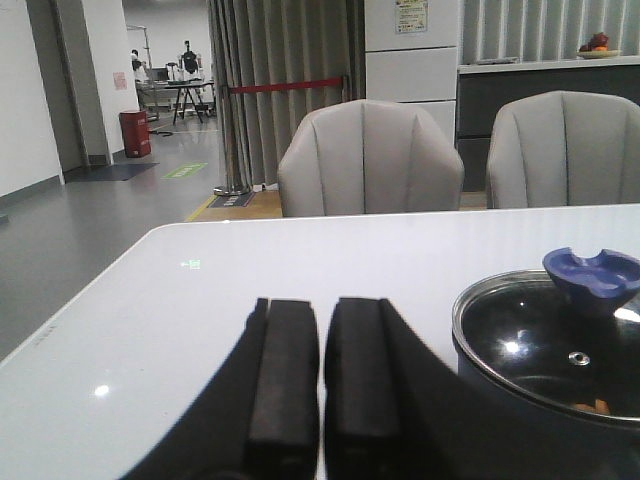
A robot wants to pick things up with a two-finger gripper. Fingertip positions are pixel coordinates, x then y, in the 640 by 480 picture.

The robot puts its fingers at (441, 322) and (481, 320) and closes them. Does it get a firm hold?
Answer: Yes

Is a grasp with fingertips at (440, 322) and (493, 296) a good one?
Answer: No

